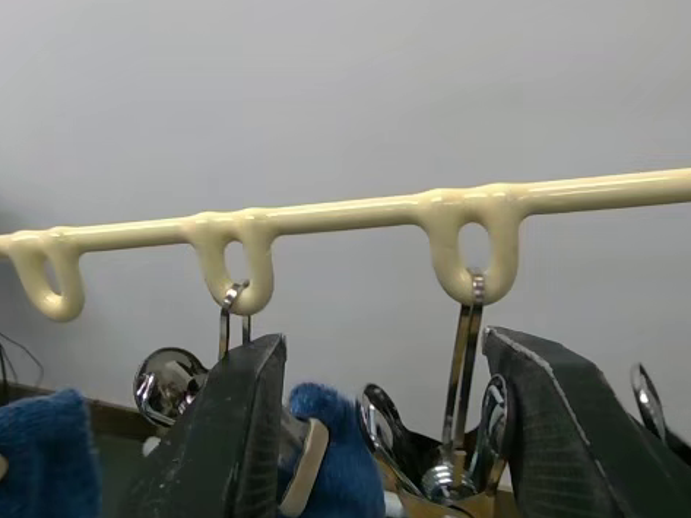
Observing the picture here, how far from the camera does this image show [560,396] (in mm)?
74

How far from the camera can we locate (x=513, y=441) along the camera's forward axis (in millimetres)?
90

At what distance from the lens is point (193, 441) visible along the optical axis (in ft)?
0.222

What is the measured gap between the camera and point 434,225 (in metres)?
0.121

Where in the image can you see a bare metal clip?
(452, 517)

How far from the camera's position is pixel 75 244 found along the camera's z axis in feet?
0.463

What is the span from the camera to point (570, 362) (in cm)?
8.0

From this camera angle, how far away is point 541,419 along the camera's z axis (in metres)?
0.079

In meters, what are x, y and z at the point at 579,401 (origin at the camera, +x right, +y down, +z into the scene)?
(0.030, 0.018, 0.072)

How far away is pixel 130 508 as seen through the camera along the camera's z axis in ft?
0.200

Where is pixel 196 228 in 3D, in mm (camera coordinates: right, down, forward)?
(-31, -6, 121)
